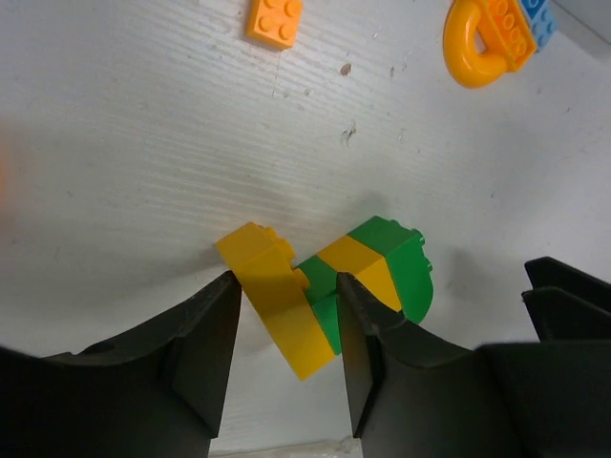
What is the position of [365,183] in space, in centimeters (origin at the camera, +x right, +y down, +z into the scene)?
(2.8, -2.5, 18.1)

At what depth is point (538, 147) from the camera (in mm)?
229

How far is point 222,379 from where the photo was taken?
11.1cm

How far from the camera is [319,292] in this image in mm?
155

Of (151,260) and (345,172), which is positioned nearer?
(151,260)

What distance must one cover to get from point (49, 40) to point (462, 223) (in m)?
0.209

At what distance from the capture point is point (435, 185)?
7.94 inches

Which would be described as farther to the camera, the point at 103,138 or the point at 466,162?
the point at 466,162

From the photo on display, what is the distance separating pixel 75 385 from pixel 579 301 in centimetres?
16.0

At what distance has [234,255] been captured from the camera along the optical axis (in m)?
0.144

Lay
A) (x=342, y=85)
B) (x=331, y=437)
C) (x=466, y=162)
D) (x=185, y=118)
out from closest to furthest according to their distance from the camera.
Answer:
1. (x=185, y=118)
2. (x=342, y=85)
3. (x=466, y=162)
4. (x=331, y=437)

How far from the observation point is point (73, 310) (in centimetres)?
14.3

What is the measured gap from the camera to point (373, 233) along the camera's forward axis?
17.7 centimetres

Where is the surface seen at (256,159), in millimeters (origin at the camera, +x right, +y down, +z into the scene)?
(-21, -31, 155)

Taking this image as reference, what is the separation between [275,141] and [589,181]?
24.1 centimetres

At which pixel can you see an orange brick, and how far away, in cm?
[274, 19], 13.2 cm

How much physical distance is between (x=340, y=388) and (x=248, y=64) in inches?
7.11

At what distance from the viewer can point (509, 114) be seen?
209mm
